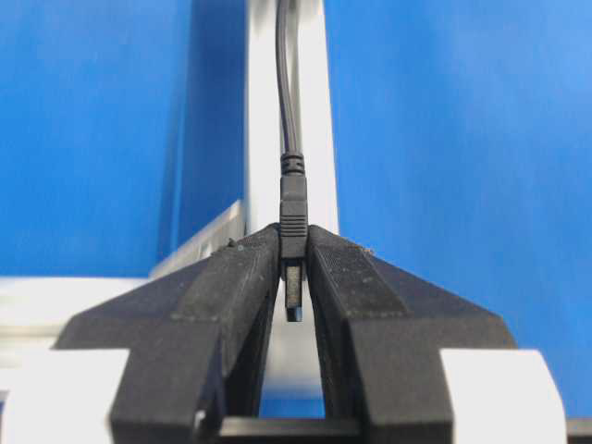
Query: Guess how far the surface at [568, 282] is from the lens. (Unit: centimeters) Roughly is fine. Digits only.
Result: 23
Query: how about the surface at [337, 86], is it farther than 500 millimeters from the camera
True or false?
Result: false
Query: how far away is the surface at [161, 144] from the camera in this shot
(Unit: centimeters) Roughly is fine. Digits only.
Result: 23
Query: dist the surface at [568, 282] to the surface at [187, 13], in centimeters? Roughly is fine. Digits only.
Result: 19
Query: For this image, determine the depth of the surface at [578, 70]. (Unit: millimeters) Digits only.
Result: 278
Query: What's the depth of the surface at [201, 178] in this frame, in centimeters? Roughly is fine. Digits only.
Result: 22
